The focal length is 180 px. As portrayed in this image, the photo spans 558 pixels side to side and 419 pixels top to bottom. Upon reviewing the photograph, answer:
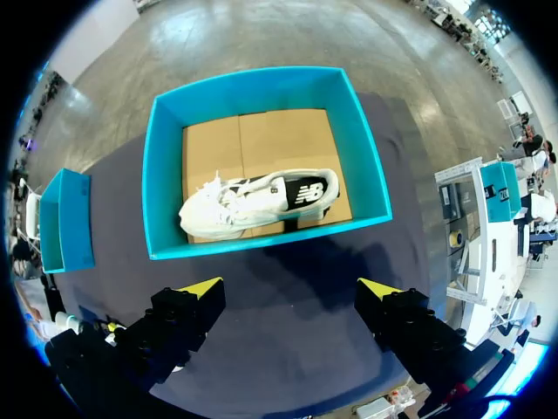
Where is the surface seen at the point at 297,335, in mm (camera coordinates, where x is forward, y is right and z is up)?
(351, 15, -274)

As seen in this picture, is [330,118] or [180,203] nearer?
[180,203]

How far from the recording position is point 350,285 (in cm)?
37.2

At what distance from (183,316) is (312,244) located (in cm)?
32.3

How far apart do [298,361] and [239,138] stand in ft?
1.796

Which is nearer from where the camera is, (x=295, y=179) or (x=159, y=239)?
(x=159, y=239)

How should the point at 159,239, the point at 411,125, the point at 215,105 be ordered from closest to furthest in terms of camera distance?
the point at 159,239, the point at 215,105, the point at 411,125

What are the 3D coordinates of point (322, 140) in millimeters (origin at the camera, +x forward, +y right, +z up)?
(390, 70, 169)

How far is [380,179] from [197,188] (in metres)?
0.345

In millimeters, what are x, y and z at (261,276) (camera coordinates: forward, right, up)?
(356, -59, -125)

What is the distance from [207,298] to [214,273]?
0.298 meters

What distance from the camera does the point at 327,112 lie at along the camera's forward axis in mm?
389

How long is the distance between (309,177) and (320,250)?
149 mm

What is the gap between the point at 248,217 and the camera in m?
0.266

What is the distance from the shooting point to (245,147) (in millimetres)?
371

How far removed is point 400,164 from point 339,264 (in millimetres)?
303

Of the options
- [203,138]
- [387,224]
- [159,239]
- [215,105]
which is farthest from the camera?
[387,224]

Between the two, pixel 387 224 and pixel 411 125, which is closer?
pixel 387 224

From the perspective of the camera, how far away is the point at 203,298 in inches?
3.13

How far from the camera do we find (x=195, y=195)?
0.298 metres

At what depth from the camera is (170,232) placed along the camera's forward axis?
0.277 m

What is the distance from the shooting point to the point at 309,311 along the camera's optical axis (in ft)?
1.178

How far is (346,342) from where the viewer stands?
14.17 inches
